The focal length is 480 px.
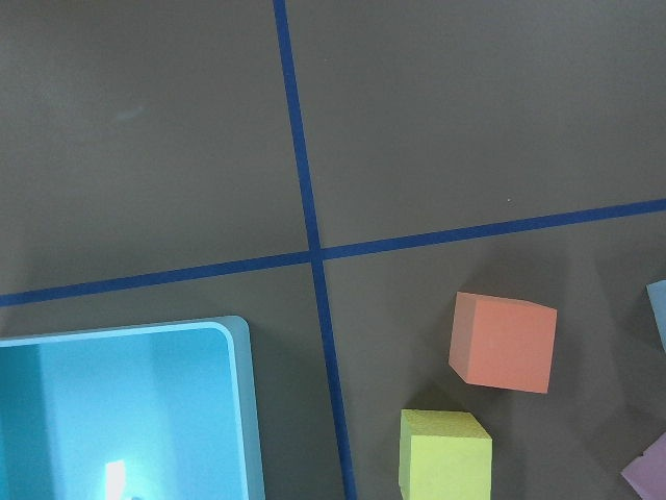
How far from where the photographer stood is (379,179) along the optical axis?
46.5cm

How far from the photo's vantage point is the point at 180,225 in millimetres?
469

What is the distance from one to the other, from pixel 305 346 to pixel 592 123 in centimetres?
35.0

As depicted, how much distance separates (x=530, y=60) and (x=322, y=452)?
1.405 feet

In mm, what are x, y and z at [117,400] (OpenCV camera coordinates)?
(-210, 144, 469)

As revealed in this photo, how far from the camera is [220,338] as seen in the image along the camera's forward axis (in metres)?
0.47

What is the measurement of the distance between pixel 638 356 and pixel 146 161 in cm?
51.4

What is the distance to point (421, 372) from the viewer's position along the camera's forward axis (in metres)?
0.47

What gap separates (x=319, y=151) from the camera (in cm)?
46.6

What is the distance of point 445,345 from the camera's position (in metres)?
0.47

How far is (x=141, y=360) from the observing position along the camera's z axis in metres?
0.47

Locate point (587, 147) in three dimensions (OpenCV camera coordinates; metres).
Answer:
(0.244, -0.100, 0.463)

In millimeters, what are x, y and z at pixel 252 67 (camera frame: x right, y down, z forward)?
(-78, -178, 466)

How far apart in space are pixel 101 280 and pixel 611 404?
511mm

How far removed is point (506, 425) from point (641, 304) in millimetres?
176

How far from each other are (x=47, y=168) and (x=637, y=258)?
0.58 m

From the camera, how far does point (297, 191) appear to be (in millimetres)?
467

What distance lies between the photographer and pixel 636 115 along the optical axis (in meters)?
0.46
